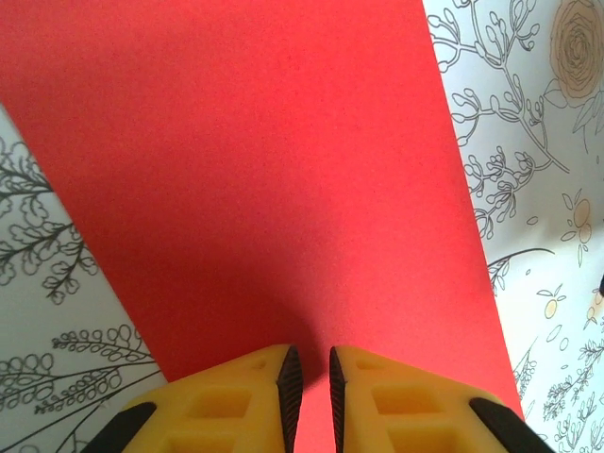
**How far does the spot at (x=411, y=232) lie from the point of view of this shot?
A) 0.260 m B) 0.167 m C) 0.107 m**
C) 0.107 m

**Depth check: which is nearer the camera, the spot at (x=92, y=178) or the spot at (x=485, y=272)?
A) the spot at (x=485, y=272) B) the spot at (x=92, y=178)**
B) the spot at (x=92, y=178)

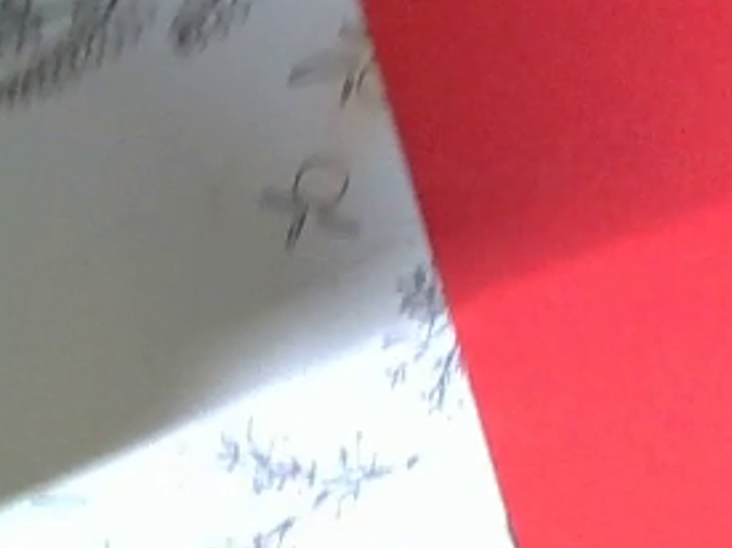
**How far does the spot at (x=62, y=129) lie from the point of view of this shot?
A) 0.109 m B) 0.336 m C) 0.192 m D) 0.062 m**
A) 0.109 m

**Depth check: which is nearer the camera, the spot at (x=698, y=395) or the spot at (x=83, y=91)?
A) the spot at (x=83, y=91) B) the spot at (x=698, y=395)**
A) the spot at (x=83, y=91)

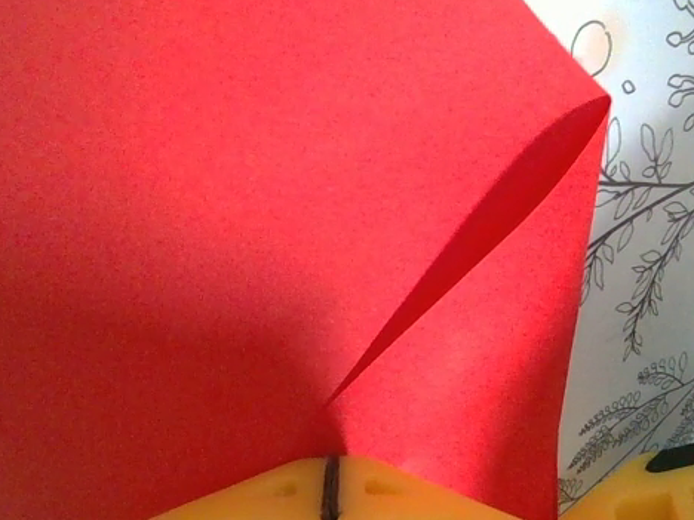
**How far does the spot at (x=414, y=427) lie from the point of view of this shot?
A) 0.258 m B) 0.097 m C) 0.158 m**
B) 0.097 m

